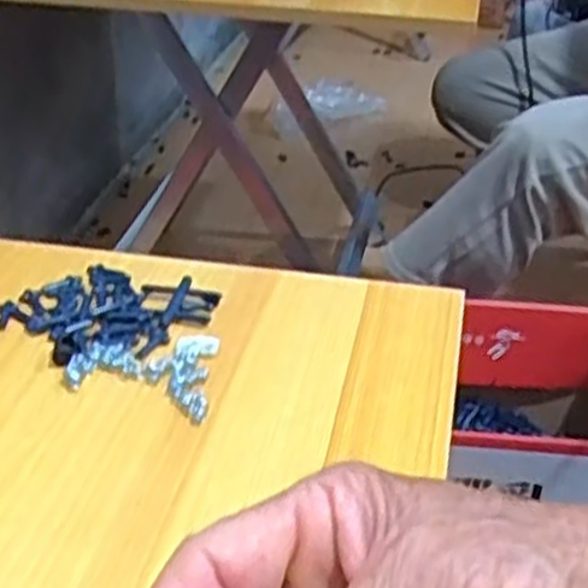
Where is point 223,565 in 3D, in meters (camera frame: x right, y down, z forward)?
(-0.017, 0.065, 0.228)

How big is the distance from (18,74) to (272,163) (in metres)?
0.60

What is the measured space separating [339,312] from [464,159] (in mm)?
1223

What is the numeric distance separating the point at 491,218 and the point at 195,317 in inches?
20.15

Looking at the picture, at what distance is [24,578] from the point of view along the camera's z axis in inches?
12.47

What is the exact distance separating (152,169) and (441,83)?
0.65 m

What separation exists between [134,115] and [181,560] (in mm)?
1467

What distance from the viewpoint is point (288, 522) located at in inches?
9.28

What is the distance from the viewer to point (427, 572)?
209 mm

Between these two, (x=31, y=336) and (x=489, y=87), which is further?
(x=489, y=87)

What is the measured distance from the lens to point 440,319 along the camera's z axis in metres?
0.44

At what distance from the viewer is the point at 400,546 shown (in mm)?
216

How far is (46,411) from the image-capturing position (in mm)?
392

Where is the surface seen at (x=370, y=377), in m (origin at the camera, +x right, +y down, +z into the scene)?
(0.033, 0.036, 0.408)

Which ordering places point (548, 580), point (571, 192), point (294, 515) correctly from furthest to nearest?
point (571, 192) > point (294, 515) > point (548, 580)

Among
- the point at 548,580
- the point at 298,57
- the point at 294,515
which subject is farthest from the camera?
the point at 298,57

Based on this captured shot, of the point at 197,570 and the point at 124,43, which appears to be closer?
the point at 197,570

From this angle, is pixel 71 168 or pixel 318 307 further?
pixel 71 168

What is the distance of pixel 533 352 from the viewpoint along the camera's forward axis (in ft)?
3.23

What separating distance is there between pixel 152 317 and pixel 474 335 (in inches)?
23.59

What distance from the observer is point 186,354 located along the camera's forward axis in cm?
41.3

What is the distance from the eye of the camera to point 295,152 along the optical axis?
1.67 metres

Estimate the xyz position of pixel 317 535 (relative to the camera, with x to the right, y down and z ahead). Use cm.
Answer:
(0.6, 6.1, 23.7)
